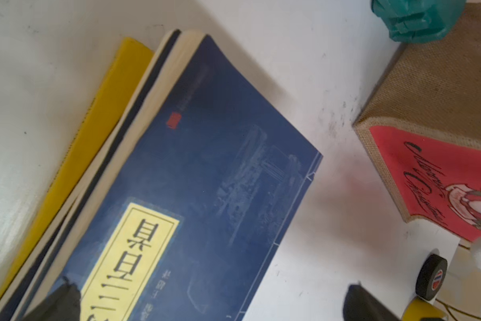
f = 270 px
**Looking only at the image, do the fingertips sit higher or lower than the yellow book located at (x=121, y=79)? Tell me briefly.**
In the image, the fingertips appear lower than the yellow book located at (x=121, y=79).

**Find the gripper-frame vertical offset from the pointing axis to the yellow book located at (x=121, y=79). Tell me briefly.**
It's 51 mm up.

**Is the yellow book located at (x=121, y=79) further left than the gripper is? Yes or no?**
yes

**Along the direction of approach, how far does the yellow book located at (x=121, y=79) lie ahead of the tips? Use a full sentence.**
Moving straight along its axis, the tool tip reaches the level of the yellow book located at (x=121, y=79) after 93 mm.

